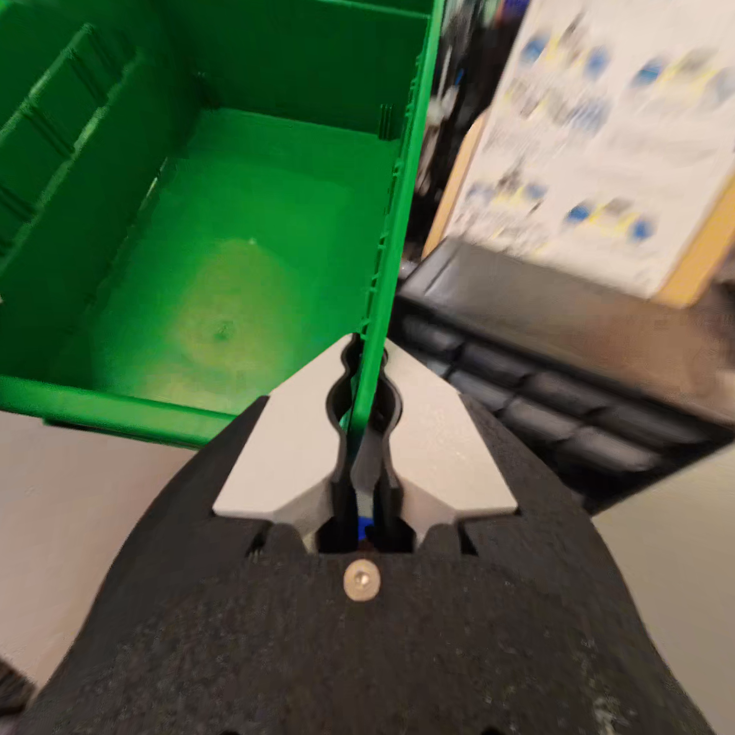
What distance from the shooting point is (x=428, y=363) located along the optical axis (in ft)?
0.99

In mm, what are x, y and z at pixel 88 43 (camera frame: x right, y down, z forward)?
(-166, -194, 184)

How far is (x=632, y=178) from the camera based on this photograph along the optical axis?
0.38m

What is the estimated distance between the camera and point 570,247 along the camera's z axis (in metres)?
0.41

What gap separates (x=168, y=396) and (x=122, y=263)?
108 mm

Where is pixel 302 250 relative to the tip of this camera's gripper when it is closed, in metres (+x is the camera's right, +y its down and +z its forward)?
(-0.049, -0.074, 0.083)

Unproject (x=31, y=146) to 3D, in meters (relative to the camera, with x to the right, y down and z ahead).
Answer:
(-0.182, -0.119, 0.167)

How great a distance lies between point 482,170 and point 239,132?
0.32m

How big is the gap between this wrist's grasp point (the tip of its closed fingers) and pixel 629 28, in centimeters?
51.0

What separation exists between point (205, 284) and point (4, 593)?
32.5 cm

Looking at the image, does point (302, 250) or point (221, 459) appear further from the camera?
point (302, 250)

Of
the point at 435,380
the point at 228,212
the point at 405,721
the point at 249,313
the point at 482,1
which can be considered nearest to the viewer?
the point at 405,721

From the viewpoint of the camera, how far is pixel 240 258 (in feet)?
0.76

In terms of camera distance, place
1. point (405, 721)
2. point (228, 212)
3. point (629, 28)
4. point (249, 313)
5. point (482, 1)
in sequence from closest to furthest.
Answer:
1. point (405, 721)
2. point (249, 313)
3. point (228, 212)
4. point (629, 28)
5. point (482, 1)

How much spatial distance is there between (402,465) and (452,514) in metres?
0.01

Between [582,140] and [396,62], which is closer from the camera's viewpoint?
[396,62]

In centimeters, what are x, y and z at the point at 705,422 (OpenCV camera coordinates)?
(23.0, 3.8, 20.9)

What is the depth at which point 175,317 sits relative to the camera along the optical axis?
0.702 ft

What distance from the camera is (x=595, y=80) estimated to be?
36.6 centimetres

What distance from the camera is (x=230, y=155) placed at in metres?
0.26

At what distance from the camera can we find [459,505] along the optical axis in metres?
0.06

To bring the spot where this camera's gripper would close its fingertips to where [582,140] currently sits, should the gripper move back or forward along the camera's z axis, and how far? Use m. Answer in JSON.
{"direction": "forward", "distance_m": 0.230}

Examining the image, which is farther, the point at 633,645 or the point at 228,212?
the point at 228,212

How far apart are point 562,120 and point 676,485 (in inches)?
19.53

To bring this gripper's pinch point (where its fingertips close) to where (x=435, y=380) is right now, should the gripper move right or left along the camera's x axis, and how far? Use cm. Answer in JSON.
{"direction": "right", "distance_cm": 2.3}

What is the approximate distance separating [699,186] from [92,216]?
1.975ft

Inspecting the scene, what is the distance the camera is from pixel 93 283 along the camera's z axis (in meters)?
0.21
